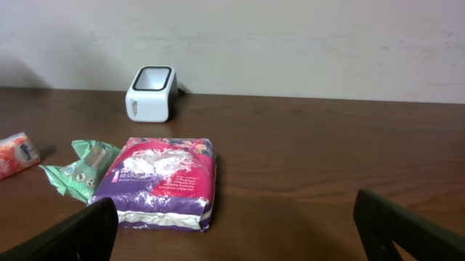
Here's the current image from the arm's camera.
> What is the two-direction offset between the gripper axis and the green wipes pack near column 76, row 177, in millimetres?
The alignment correction needed for the green wipes pack near column 76, row 177 in the gripper frame is 192 mm left and 105 mm down.
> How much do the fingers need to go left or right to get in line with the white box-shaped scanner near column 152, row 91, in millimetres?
It's 157 mm left.
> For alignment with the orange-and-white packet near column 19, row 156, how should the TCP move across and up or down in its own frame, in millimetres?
Move the gripper 317 mm left and 112 mm down.
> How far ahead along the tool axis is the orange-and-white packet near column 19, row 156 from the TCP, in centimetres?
Still 22.7 cm.
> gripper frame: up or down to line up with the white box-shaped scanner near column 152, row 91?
It's down.
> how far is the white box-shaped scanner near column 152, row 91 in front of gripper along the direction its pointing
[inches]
I'd say 15.2 in.
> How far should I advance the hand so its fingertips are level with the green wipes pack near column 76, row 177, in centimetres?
Estimated 16.6 cm.
